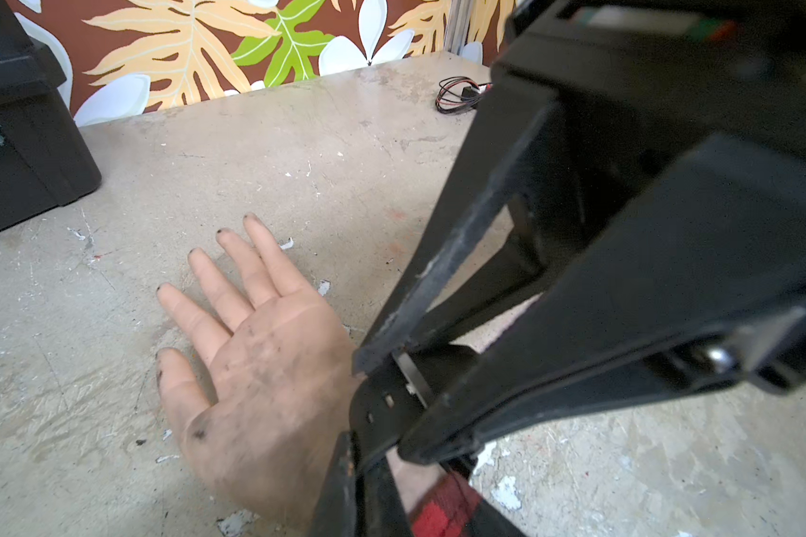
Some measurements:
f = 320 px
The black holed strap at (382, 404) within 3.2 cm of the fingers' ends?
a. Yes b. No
a
